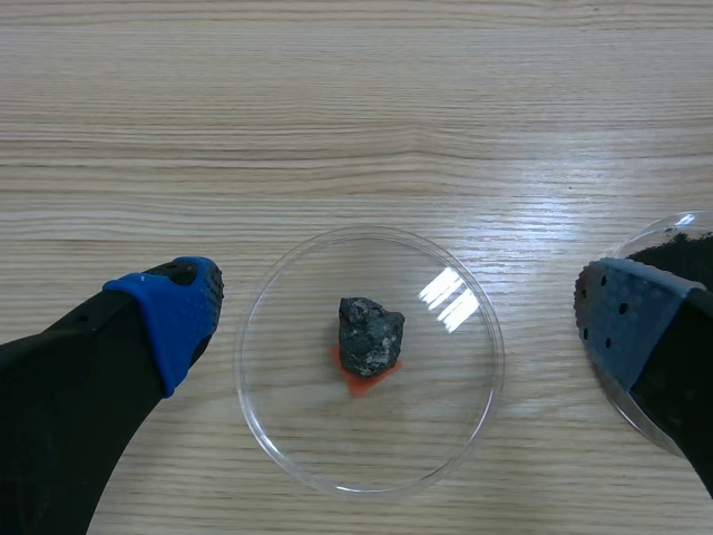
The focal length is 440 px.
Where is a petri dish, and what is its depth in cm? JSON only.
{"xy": [390, 440], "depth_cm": 15.4}
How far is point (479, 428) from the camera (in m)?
0.155
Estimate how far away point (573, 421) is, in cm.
15.5
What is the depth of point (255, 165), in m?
0.188
